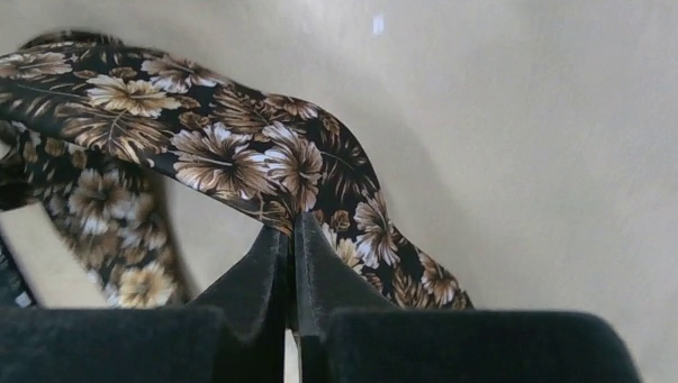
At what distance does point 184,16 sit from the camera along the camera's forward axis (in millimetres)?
233

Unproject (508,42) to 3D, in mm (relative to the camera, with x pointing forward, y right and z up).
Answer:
(222, 75, 67)

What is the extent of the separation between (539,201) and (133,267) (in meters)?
0.193

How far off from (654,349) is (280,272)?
0.208 meters

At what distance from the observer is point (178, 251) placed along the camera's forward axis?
24.6 centimetres

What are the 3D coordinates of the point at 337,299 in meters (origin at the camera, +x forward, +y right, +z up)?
(0.083, 0.000, -0.018)

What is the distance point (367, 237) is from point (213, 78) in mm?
76

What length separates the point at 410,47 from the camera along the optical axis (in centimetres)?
22.6

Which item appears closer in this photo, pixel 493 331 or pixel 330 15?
pixel 493 331

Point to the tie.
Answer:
(216, 147)

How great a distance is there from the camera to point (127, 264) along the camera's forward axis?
0.756 ft

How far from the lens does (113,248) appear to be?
22.7cm

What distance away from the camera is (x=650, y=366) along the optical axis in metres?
0.232

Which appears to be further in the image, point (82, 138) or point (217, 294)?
point (82, 138)

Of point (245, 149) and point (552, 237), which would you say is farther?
point (552, 237)

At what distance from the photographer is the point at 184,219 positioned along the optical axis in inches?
9.60

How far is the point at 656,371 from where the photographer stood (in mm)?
232

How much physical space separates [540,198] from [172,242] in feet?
0.585
